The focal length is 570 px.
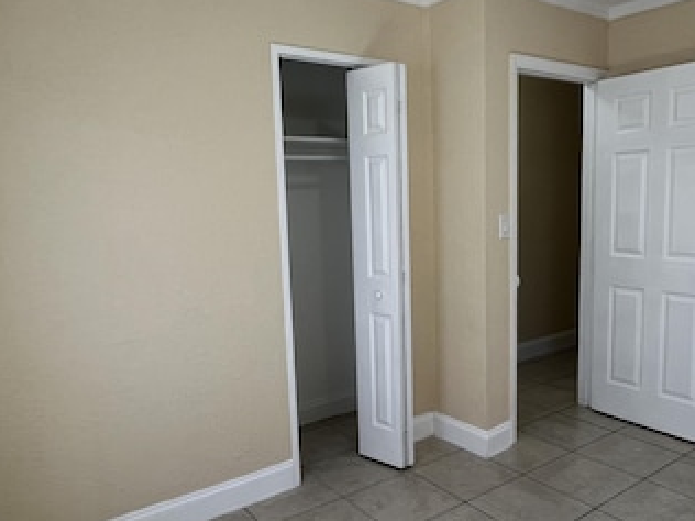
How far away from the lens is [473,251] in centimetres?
300

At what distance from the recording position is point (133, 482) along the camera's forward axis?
2.41 m

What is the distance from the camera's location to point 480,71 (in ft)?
9.36

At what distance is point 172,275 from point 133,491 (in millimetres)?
917

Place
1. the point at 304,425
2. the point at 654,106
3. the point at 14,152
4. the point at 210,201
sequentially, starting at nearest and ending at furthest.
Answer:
the point at 14,152, the point at 210,201, the point at 654,106, the point at 304,425

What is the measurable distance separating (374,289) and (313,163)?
1.01m

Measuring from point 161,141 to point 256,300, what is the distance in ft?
2.61

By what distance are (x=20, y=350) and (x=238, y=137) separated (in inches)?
47.2

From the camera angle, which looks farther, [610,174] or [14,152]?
[610,174]

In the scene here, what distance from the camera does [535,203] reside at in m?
4.74

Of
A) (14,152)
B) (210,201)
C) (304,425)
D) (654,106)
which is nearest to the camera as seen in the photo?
(14,152)

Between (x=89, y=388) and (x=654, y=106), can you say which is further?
(x=654, y=106)

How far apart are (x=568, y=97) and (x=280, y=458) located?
3806 mm

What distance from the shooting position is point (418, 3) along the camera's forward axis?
10.2 ft

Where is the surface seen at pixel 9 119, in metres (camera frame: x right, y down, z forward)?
(-1.18, -0.49, 2.09)

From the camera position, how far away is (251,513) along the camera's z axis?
263 centimetres

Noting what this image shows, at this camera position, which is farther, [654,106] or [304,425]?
[304,425]

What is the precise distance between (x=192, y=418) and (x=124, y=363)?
397 millimetres

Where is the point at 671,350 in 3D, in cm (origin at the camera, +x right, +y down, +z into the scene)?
(185, 52, 311)

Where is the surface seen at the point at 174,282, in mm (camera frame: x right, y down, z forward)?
(-718, 99, 2448)

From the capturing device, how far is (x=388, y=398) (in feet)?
9.73

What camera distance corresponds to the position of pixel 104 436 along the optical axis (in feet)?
7.65

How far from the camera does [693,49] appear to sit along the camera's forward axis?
3.03 m
